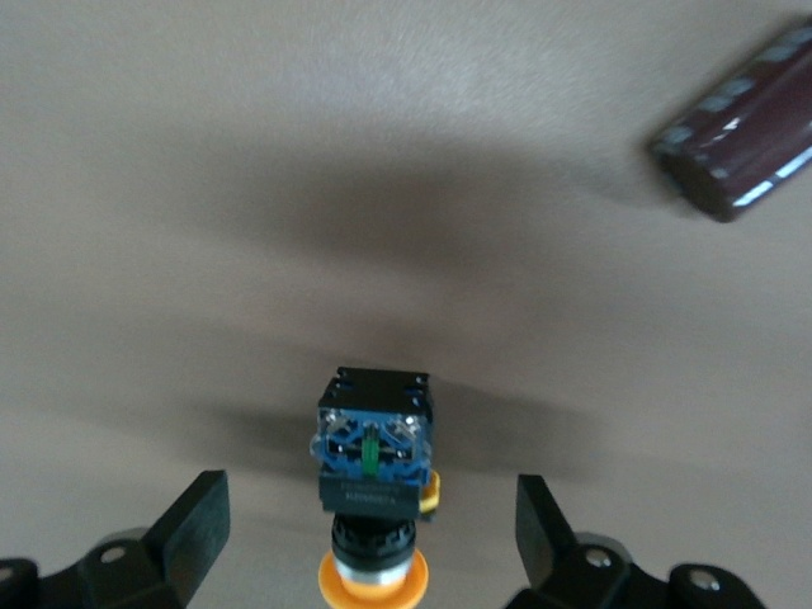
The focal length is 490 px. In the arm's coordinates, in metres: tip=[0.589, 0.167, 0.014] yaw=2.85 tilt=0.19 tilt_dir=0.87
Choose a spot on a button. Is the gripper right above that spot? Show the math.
Button: pixel (372, 476)
Spot straight below the gripper: (376, 485)
Offset right in the image ≈ 0.000 m
Offset up in the image ≈ 0.011 m
Image right, in the arm's axes = (cos(yaw), sin(yaw)) = (cos(2.85), sin(2.85)) = (-0.958, 0.287)
Image up, in the arm's axes = (-sin(yaw), cos(yaw)) = (-0.287, -0.958)
Move = offset right · image right + offset up · image up = 0.000 · (-0.958, 0.287) + 0.011 · (-0.287, -0.958) = (-0.003, -0.011) m
New position = tip + move = (0.589, 0.167) + (-0.003, -0.011) = (0.586, 0.156) m
Distance to move = √((-0.003)² + (-0.011)²) = 0.011 m
Lined up (within 0.02 m)? 0.011 < 0.02, so yes
